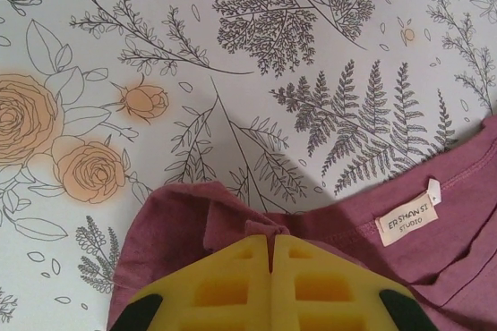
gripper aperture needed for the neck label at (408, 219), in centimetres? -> Approximately 1.6 centimetres
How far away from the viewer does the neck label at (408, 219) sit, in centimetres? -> Approximately 19.6 centimetres
